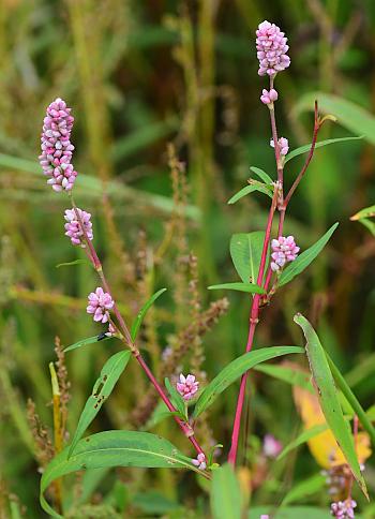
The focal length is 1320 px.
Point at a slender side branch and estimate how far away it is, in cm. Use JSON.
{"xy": [130, 339], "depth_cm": 38.0}
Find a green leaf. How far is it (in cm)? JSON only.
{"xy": [330, 397], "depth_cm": 37.5}
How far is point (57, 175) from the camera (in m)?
0.366
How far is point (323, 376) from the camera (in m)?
0.375
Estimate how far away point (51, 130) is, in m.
0.362
